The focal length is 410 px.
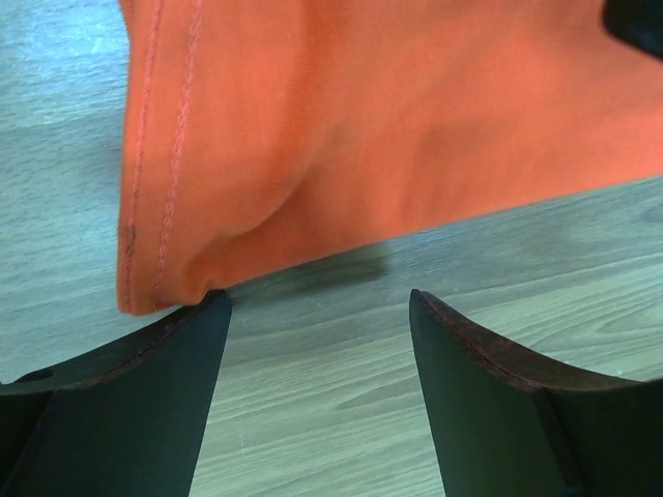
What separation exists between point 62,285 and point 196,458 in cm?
7.3

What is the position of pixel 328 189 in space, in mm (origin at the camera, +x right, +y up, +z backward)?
(-2, 21, -130)

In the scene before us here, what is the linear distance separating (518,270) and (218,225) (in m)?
0.131

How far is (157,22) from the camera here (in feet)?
0.302

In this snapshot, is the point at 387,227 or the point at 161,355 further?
the point at 387,227

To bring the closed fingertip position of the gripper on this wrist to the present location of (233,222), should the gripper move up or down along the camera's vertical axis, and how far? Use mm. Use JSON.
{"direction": "up", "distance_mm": 26}

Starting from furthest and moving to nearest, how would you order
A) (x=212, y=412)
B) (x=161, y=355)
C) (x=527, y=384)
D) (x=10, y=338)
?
1. (x=212, y=412)
2. (x=10, y=338)
3. (x=161, y=355)
4. (x=527, y=384)

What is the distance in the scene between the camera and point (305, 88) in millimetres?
108

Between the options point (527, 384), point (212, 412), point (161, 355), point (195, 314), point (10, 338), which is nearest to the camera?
point (527, 384)

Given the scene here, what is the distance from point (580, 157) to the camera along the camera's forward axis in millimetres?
150

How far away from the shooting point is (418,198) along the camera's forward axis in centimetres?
14.1

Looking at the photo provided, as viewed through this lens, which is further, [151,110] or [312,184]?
[312,184]

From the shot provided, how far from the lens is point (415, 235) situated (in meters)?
0.158

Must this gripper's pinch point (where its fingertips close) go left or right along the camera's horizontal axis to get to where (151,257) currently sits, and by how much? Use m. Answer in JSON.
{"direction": "left", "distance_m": 0.047}

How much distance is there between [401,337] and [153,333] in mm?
112

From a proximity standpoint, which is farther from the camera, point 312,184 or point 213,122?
point 312,184

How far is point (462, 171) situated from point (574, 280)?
0.093 m

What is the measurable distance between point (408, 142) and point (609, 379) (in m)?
0.088

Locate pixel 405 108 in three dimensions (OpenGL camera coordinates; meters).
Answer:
(0.022, 0.045, -0.124)

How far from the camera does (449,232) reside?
0.160 meters

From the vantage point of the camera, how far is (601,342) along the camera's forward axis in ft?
0.715

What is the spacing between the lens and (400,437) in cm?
21.8

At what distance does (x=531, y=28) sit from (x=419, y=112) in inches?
1.65

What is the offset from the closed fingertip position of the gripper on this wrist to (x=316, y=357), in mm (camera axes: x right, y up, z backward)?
(-2, -29, -27)

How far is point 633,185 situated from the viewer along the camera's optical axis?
170 millimetres

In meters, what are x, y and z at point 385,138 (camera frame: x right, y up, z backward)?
(0.016, 0.037, -0.128)

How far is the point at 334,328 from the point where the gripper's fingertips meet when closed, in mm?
27
